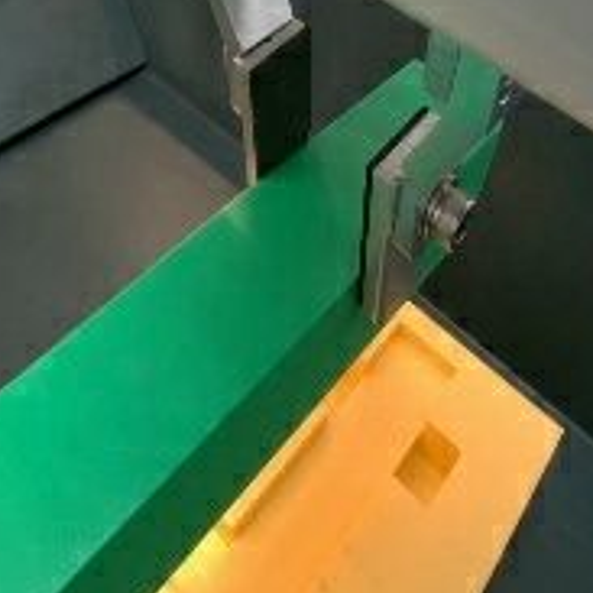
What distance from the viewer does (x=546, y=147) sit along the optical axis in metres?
0.299

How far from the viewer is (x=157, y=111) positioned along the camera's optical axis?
0.501m

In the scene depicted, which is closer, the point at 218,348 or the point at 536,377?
the point at 218,348

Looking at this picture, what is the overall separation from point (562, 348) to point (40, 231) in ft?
1.283

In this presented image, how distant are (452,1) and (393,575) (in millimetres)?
201

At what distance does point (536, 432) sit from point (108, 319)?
23.0cm

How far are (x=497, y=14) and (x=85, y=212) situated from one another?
411 millimetres

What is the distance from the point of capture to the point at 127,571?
0.098 metres

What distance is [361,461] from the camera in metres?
0.262

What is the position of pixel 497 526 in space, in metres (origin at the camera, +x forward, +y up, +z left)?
(0.235, -0.083, -0.096)

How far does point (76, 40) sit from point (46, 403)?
1.550ft

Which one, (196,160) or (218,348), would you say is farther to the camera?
(196,160)

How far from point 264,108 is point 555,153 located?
22.8cm

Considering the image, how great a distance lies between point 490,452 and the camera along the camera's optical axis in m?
0.256

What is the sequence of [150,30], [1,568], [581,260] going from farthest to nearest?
[150,30]
[581,260]
[1,568]

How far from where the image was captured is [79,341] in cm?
11.3

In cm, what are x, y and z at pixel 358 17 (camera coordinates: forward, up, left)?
(36.3, 14.6, -4.3)

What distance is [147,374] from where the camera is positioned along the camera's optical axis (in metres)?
0.109

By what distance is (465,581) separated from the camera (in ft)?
0.723

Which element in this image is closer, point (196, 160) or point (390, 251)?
point (390, 251)

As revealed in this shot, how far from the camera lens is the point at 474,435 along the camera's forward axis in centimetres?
26.1

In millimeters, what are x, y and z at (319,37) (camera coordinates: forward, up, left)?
(390, 146, -17)

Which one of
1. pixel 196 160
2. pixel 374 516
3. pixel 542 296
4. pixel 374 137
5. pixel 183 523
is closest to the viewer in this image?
pixel 183 523
